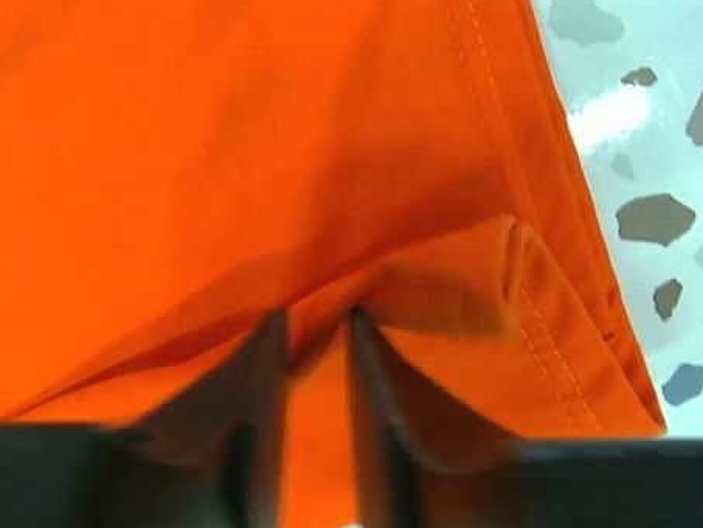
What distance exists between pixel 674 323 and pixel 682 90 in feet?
0.231

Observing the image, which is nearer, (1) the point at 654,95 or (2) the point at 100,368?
(1) the point at 654,95

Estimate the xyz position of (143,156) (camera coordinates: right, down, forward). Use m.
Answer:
(-0.063, -0.033, 0.181)

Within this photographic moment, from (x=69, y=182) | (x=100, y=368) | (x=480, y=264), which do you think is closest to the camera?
(x=480, y=264)

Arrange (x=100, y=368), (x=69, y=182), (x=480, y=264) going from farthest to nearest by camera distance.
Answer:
1. (x=100, y=368)
2. (x=69, y=182)
3. (x=480, y=264)

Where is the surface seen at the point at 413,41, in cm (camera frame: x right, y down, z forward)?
(1.7, -6.0, 16.3)

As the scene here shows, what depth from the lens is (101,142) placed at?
18.0cm

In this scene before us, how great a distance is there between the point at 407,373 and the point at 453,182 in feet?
0.286

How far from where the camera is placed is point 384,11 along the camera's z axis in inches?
6.32

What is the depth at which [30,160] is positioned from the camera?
0.184 metres

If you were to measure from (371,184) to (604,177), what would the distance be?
0.066m

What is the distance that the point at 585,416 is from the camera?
195 millimetres

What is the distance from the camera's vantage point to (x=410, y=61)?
0.165m

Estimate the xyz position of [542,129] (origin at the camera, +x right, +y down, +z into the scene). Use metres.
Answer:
(0.052, -0.037, 0.169)

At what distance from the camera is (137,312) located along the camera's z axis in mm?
202

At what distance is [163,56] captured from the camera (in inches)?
6.66

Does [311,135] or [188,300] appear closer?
[311,135]

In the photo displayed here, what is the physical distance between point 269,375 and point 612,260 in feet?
0.406

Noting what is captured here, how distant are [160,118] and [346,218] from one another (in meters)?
0.062

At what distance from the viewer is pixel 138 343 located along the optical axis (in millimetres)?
207

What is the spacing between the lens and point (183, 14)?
164 mm

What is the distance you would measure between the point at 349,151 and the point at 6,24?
104mm

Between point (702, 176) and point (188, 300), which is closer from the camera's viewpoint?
point (702, 176)
